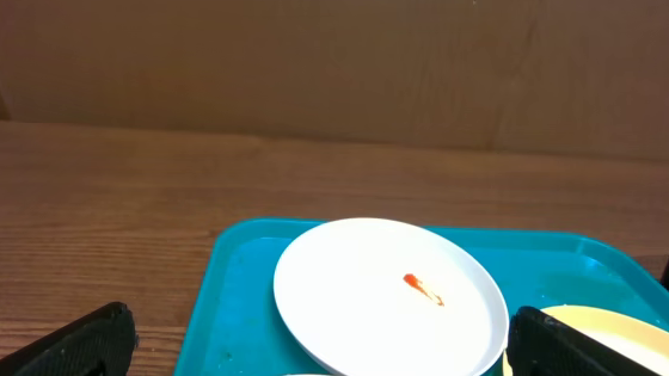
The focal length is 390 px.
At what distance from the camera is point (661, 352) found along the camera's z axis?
0.30m

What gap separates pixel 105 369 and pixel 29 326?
264 mm

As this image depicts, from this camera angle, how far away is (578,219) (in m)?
0.49

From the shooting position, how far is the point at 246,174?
19.66 inches

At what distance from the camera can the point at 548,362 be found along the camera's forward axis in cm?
8.1

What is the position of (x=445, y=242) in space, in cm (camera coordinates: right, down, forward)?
(10.4, 5.2, 37.2)

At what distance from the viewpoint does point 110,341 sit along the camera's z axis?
0.274ft

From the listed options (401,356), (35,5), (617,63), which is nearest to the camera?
(401,356)

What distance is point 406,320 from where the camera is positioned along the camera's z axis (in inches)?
12.21

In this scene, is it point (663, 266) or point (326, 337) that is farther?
point (663, 266)

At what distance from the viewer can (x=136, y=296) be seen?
0.31 m

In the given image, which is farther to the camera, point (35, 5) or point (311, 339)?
point (35, 5)

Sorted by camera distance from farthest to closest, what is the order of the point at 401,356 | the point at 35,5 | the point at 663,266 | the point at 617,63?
1. the point at 617,63
2. the point at 35,5
3. the point at 663,266
4. the point at 401,356

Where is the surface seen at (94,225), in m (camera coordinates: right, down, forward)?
(-0.241, 0.037, 0.380)

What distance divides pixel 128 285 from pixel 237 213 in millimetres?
136

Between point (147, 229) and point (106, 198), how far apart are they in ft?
0.27

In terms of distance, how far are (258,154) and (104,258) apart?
0.26 meters

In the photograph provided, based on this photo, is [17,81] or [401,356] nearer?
[401,356]

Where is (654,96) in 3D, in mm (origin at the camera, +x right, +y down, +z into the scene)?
(504, -145, 623)

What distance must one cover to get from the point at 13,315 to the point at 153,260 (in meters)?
0.10

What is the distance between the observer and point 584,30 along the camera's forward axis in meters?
0.56

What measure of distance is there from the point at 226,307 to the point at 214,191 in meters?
0.19

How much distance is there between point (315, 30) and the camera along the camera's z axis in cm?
54.0
